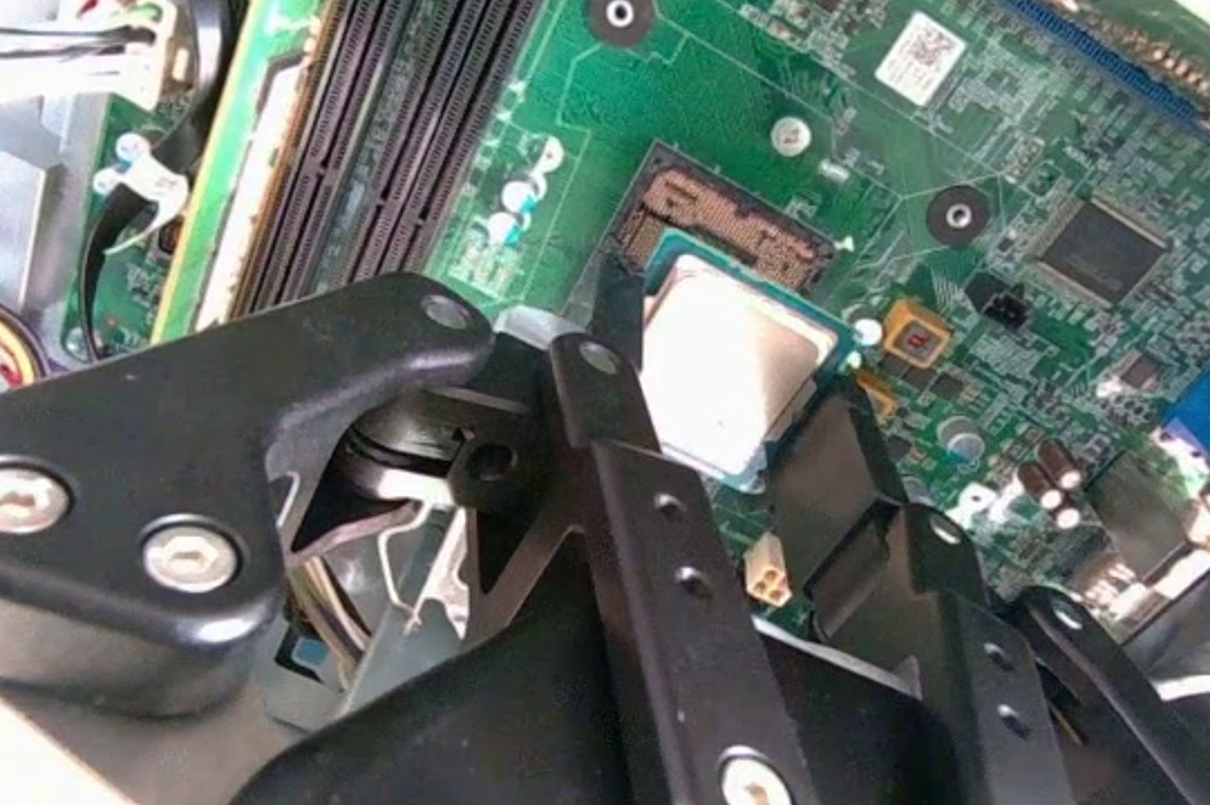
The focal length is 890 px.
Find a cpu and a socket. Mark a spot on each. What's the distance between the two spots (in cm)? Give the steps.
Cpu: at (734, 370), depth ≈ 15.2 cm
Socket: at (716, 226), depth ≈ 17.6 cm
Difference across the image ≈ 3.0 cm
Depth difference = 17.6 - 15.2 = 2.4 cm
Distance = √(difference across the image² + depth difference²) = √(3.0² + 2.4²) = 3.8 cm
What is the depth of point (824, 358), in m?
0.150
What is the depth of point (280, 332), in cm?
8.9
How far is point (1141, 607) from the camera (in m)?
0.199
